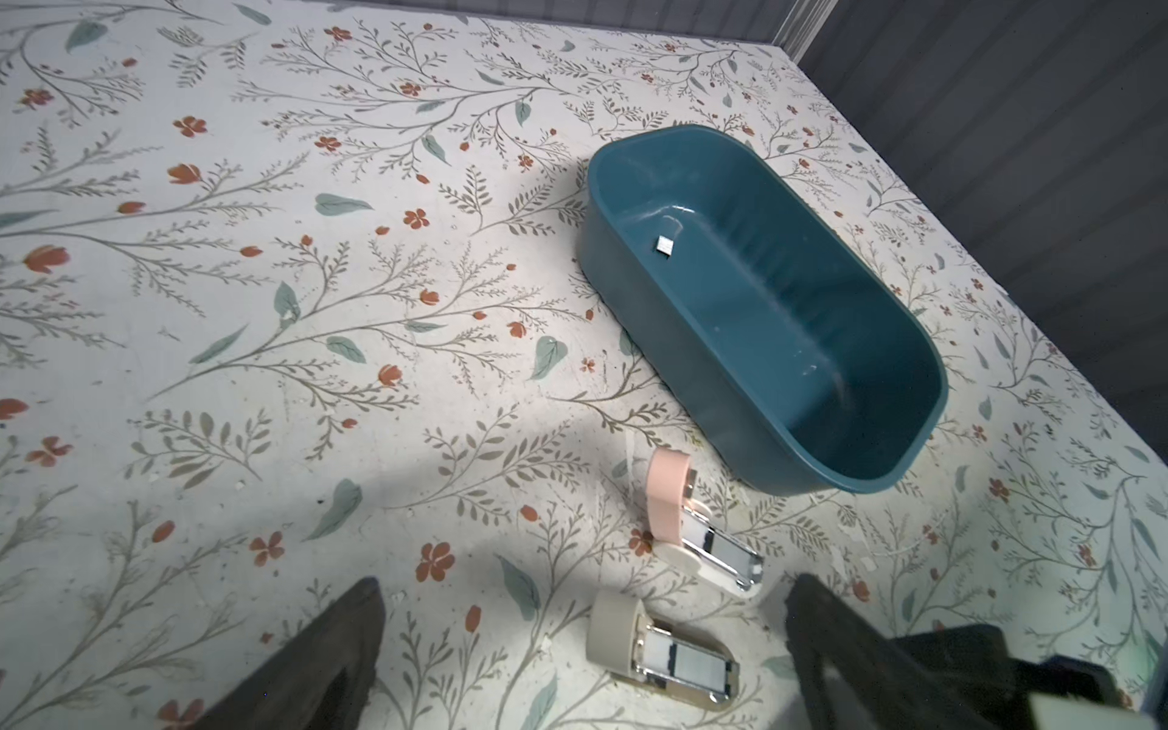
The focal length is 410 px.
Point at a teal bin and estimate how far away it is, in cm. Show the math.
Location: (637, 297)
Opposite edges: (629, 137), (892, 485)
Size in the image = √((892 - 629)² + (485 - 137)²) = 436 px
Physical size ≈ 24.4 cm
Distance = focal length × physical size / size in the image = 410 × 24.4 / 436 = 22.9 cm
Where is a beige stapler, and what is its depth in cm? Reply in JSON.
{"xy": [663, 651], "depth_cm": 18.3}
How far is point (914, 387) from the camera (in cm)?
26.7
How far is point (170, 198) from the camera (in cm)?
23.1
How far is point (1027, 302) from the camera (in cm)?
50.8
